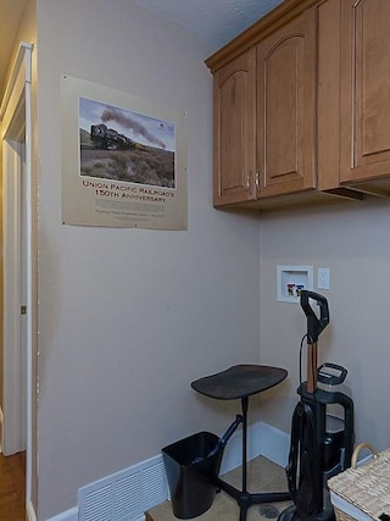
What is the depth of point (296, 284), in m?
2.080
